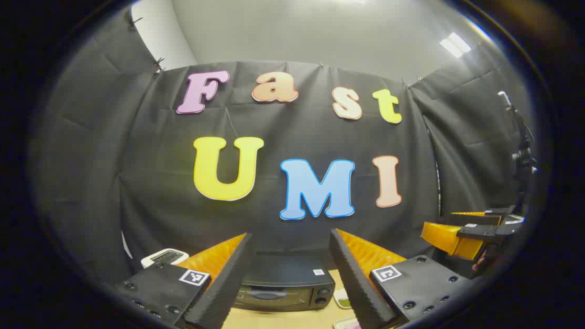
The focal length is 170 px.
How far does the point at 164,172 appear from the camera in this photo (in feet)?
2.196

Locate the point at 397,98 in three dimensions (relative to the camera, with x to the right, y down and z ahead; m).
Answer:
(0.737, -0.512, 0.919)

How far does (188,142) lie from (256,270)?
2.368 feet

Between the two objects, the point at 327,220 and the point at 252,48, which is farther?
the point at 252,48

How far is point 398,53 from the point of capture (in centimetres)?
145.4

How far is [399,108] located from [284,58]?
1761 millimetres

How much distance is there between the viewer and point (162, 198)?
25.41 inches

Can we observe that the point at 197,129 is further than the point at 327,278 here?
Yes

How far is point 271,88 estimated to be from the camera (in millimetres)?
831

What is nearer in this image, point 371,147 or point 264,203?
point 264,203

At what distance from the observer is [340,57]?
70.08 inches

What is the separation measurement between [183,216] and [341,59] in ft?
8.343

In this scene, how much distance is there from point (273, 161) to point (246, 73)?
0.632 metres

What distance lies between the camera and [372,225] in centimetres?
75.6

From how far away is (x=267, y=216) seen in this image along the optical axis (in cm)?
71.8

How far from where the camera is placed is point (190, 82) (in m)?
0.784

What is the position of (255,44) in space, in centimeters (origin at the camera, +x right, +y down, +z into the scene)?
(-45.8, -176.7, 161.5)
